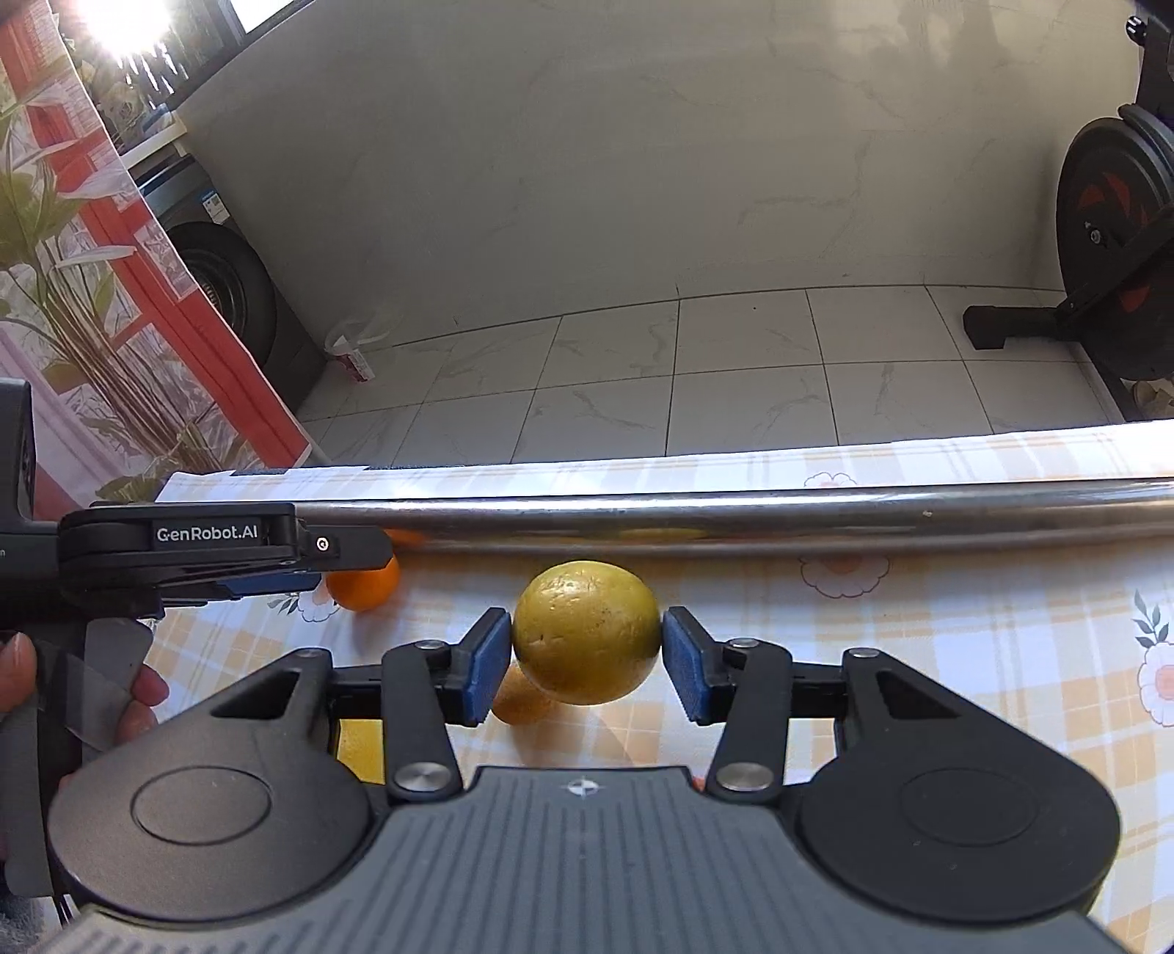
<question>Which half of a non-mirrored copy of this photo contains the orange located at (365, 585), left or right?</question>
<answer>left</answer>
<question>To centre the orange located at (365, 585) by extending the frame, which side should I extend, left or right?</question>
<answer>left</answer>
